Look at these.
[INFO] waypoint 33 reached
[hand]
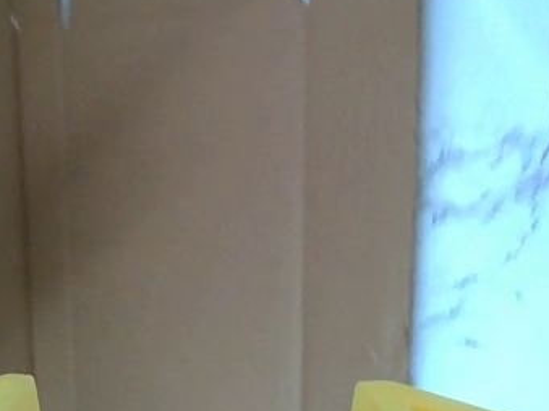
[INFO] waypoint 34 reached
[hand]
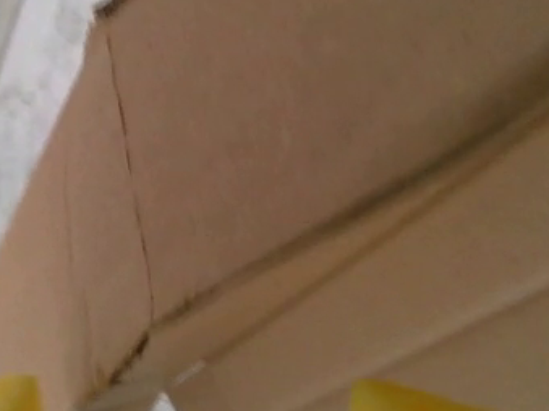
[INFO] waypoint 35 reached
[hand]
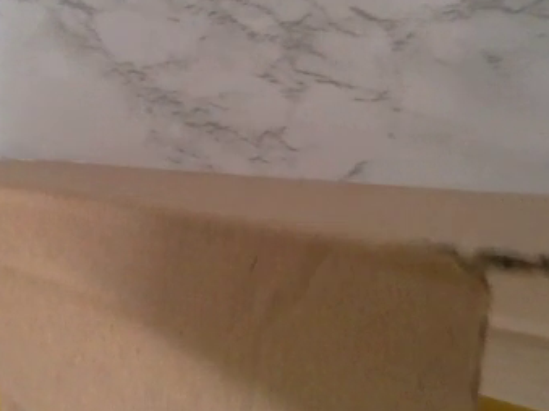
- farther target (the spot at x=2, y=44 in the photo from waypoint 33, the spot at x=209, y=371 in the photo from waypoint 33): spot at x=2, y=44 in the photo from waypoint 33
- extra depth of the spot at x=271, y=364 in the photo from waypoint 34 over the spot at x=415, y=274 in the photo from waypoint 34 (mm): 87
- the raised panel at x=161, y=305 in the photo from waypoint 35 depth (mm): 101
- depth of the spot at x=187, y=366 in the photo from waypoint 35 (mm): 98
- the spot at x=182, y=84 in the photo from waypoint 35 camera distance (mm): 305
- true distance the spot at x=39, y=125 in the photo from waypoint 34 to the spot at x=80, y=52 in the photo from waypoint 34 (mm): 113
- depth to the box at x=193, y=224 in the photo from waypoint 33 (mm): 300
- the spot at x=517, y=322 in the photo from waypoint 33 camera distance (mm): 218
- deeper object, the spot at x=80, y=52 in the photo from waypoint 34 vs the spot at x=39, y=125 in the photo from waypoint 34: spot at x=39, y=125 in the photo from waypoint 34
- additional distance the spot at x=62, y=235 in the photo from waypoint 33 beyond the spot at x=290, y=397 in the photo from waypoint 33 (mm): 87
